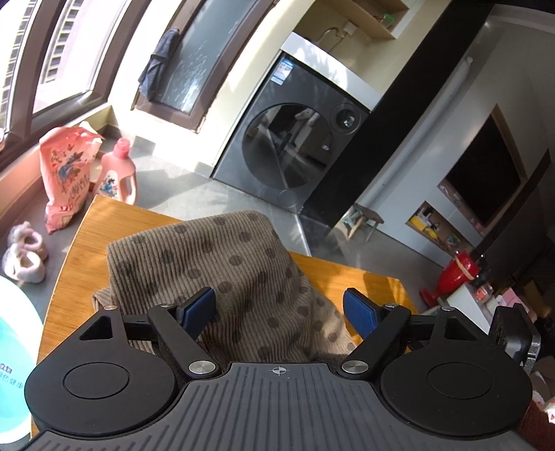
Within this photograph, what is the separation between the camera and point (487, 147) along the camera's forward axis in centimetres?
201.5

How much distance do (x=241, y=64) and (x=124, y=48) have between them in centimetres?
66.7

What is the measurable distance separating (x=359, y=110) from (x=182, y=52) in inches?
41.05

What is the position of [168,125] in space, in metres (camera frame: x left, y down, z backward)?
(0.626, -0.590, -1.302)

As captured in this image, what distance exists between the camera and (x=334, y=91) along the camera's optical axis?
1.25 metres

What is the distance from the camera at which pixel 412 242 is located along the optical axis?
2.69 m

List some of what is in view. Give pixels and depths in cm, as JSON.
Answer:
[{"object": "detergent bottle", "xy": [117, 173], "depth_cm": 77.6}, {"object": "wooden bench", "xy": [83, 239], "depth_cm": 20.1}, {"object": "bag", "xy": [66, 173], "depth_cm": 61.7}]

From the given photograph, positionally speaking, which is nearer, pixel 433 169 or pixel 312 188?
pixel 312 188

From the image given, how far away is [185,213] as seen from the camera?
1.17 meters

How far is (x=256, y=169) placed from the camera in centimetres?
148.3

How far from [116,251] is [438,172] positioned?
2.68m

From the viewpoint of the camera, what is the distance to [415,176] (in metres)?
2.15

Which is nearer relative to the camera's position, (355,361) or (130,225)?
(355,361)

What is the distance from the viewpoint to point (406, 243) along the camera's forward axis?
268.6cm

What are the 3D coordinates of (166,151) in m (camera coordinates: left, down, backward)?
(0.660, -0.463, -1.388)

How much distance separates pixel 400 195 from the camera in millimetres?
2261

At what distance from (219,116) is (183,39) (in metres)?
0.51

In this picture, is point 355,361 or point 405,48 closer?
point 355,361
